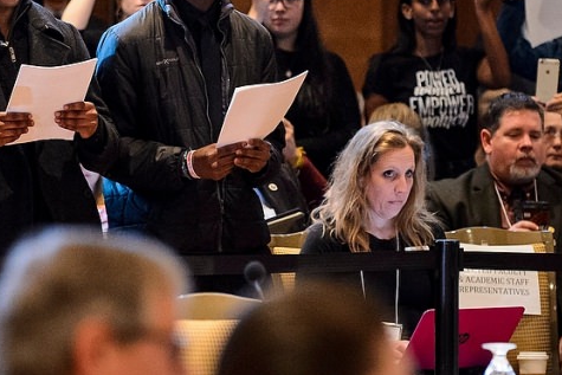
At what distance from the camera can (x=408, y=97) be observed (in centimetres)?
1378

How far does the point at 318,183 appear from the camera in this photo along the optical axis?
1291cm

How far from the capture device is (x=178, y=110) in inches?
382

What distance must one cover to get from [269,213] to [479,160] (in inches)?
73.4

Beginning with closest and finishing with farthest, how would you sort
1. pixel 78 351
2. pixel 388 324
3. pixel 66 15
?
pixel 78 351 < pixel 388 324 < pixel 66 15

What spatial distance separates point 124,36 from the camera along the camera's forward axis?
32.0 feet

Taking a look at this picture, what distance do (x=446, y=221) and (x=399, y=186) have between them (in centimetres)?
201

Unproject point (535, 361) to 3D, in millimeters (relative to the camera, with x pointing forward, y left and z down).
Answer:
(7896, -606, 414)

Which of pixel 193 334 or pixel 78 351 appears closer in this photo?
pixel 78 351

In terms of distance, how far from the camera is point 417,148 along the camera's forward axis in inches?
404

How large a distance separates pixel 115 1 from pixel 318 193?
120 cm

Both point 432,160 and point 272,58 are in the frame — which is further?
point 432,160

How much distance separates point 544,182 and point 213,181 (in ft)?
10.3

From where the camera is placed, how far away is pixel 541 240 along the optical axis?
1127cm

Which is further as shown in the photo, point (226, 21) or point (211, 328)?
point (226, 21)

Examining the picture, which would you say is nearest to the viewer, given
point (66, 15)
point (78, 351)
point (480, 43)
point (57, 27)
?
point (78, 351)

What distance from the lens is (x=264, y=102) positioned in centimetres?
898

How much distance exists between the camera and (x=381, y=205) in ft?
33.3

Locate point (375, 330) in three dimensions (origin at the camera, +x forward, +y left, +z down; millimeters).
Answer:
(3127, -89, 135)

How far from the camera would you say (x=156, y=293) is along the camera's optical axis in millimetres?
3677

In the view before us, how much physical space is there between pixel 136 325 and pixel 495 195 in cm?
856

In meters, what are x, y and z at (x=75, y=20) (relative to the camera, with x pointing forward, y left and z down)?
(12.31, 0.77, -0.62)

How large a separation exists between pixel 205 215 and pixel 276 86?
78 centimetres
